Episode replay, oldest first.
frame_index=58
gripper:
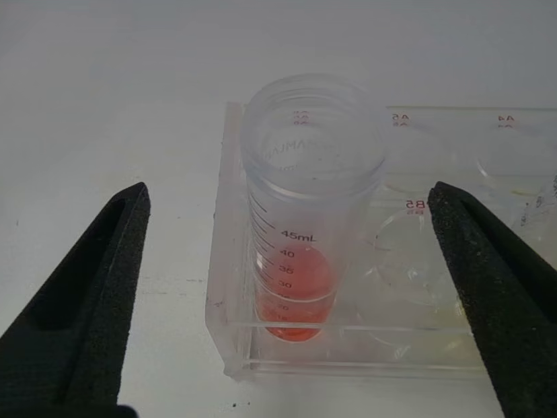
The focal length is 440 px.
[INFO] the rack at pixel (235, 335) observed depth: 189 mm
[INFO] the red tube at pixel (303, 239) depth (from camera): 118 mm
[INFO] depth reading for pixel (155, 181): 230 mm
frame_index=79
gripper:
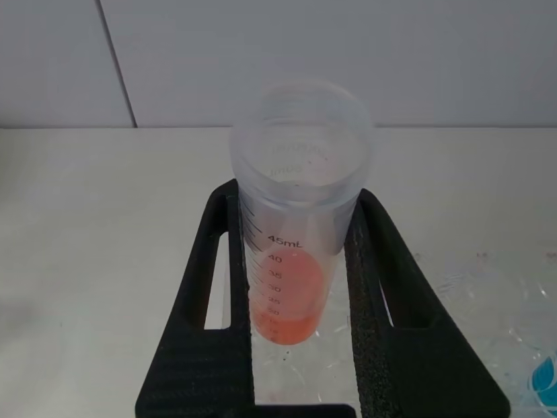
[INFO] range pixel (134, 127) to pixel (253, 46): 137 mm
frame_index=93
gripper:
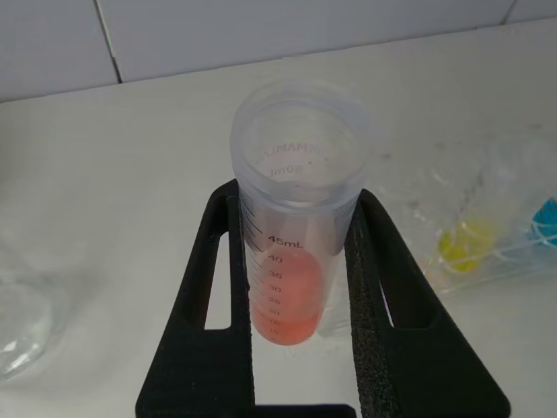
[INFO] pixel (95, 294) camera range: 290 mm
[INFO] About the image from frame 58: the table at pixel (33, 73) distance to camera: 270 mm
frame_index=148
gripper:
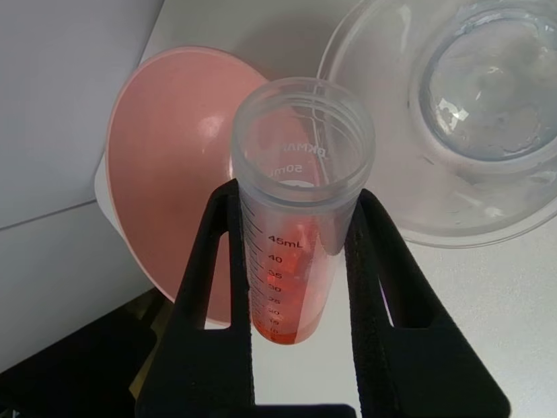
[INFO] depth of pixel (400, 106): 234 mm
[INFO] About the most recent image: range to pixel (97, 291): 617 mm
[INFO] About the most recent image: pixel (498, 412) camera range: 65 mm
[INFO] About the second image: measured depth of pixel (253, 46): 332 mm
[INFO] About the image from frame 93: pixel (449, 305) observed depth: 307 mm
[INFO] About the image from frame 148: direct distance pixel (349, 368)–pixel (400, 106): 179 mm
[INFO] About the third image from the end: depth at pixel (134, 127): 392 mm
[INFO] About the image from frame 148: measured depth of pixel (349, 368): 302 mm
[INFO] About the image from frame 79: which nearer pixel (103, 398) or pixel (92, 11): Pixel (103, 398)
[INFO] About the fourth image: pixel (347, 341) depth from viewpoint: 297 mm
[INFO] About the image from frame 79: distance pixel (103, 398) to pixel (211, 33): 259 mm
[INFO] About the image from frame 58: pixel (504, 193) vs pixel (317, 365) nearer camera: Pixel (317, 365)
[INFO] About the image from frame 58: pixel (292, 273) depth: 132 mm
